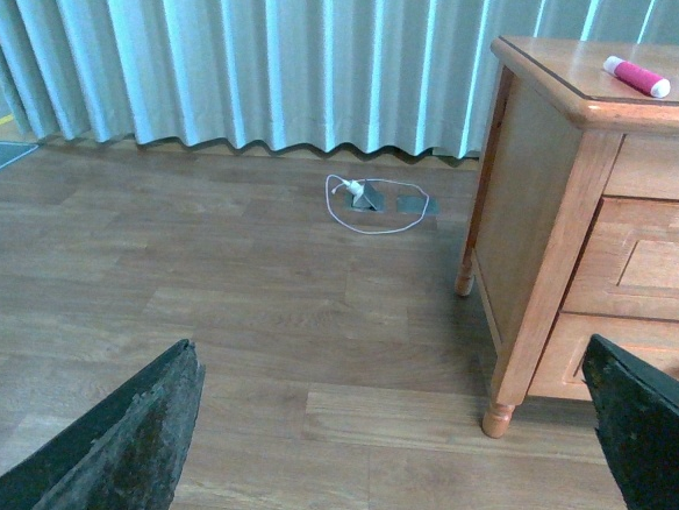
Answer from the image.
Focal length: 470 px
Input: What depth does the camera see pixel (362, 22) at? (in centimetres) Digits only.
Output: 145.1
Input: Is there a pink marker in this image?
Output: yes
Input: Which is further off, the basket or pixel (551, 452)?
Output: not visible
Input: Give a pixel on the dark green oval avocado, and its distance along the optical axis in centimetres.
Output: not in the image
